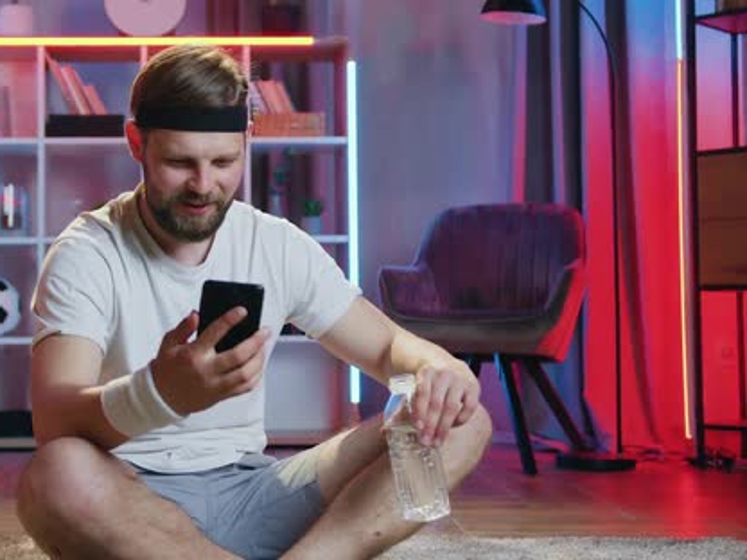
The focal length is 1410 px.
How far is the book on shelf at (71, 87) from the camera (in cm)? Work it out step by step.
Edges: (49, 54), (81, 114)
Actual size ≈ 25.3 cm
Apparent size = sqrt((81 - 49)^2 + (114 - 54)^2) = 68 px
Distance = focal length * actual size / apparent size = 1410 * 25.3 / 68 = 524.6 cm
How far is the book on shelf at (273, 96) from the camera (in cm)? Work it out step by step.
Edges: (256, 82), (295, 110)
Actual size ≈ 18.1 cm
Apparent size = sqrt((295 - 256)^2 + (110 - 82)^2) = 48 px
Distance = focal length * actual size / apparent size = 1410 * 18.1 / 48 = 531.7 cm
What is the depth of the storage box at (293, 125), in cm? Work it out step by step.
Edges: (253, 124), (325, 124)
Actual size ≈ 26.8 cm
Apparent size = 325 - 253 = 72 px
Distance = focal length * actual size / apparent size = 1410 * 26.8 / 72 = 524.8 cm
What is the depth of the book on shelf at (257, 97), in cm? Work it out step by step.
Edges: (250, 81), (261, 113)
Actual size ≈ 12.8 cm
Apparent size = sqrt((261 - 250)^2 + (113 - 81)^2) = 34 px
Distance = focal length * actual size / apparent size = 1410 * 12.8 / 34 = 530.8 cm
